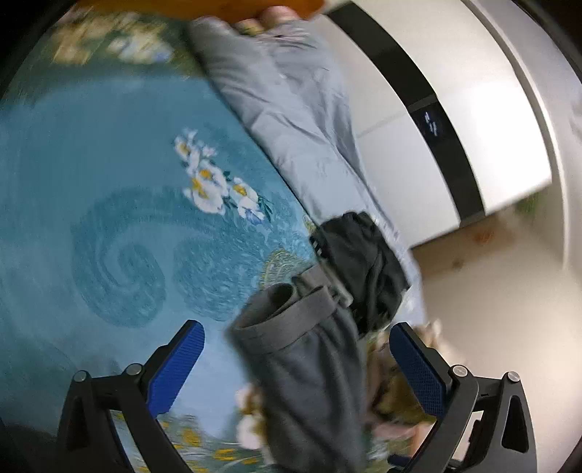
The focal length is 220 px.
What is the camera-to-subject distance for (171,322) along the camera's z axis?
0.699 feet

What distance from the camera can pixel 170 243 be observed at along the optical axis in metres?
0.252

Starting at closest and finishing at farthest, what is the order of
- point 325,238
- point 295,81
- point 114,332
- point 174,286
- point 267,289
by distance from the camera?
point 114,332
point 174,286
point 267,289
point 325,238
point 295,81

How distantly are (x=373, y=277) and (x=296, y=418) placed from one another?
13.47 inches

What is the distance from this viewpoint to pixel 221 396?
0.215 metres

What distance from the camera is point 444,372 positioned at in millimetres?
64

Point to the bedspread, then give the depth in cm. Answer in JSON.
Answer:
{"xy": [109, 164], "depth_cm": 20.7}

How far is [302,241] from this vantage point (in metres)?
0.497

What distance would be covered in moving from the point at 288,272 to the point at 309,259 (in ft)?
0.281

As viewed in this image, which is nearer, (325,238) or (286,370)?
(286,370)

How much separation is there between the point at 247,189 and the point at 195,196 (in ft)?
0.416

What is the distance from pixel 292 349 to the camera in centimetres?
25.7

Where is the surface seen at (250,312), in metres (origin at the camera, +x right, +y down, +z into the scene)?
(-0.057, 0.087, 0.301)

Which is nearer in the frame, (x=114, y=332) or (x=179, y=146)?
(x=114, y=332)

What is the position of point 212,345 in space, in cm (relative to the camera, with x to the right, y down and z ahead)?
(-9.6, 11.5, 24.2)

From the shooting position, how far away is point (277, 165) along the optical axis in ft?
1.680

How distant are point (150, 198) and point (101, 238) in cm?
9.3

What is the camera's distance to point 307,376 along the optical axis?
0.251 meters
